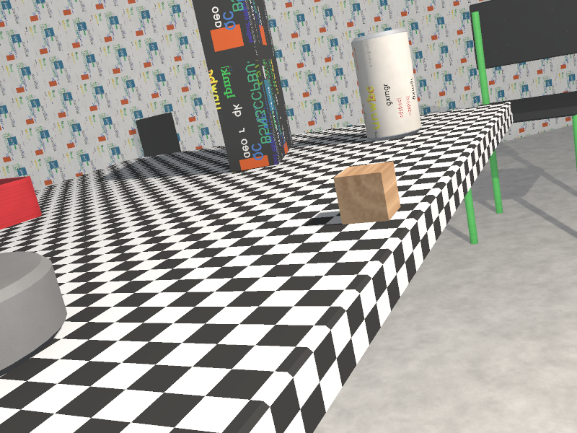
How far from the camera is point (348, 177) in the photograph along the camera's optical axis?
0.372m

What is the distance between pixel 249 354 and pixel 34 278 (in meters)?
0.117

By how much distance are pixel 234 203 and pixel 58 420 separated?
1.069ft

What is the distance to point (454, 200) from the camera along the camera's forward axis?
1.508 feet

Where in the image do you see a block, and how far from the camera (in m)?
[367,193], 0.370 m

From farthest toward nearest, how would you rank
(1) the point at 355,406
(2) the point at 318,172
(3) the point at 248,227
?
(1) the point at 355,406 > (2) the point at 318,172 > (3) the point at 248,227

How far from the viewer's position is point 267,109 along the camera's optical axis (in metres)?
0.677

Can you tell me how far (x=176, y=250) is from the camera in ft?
1.326

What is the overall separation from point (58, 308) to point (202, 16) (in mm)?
452

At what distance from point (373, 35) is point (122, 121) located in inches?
119.54

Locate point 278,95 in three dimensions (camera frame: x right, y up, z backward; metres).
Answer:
(-0.014, 0.157, -0.777)

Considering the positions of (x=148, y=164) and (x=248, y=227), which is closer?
(x=248, y=227)

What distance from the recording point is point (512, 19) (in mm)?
2265

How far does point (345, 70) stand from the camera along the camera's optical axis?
146.35 inches

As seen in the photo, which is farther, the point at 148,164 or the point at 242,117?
the point at 148,164

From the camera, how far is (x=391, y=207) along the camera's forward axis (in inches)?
14.83

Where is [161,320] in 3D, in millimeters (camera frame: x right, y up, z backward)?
(-60, -49, -283)

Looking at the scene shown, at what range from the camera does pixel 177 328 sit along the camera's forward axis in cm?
26.9
